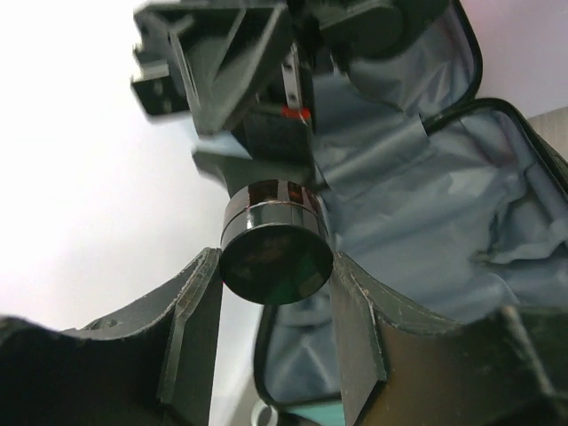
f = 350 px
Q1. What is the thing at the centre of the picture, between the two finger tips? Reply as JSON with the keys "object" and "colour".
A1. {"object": "short, shiny cylinder with a flat round end", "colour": "dark, nearly black"}

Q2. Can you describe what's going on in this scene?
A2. Two dark gripper fingers reach in from the bottom of the view, with a small glossy round item at their tips. Behind them is a grey-lined case with dark edging, and a blurry dark mechanical-looking object is at the top. A pale, plain surface fills much of the left side.

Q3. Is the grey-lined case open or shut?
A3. The case is open, with its grey lining showing.

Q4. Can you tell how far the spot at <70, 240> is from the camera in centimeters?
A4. 54 centimetres

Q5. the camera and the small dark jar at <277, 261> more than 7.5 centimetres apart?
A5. Yes

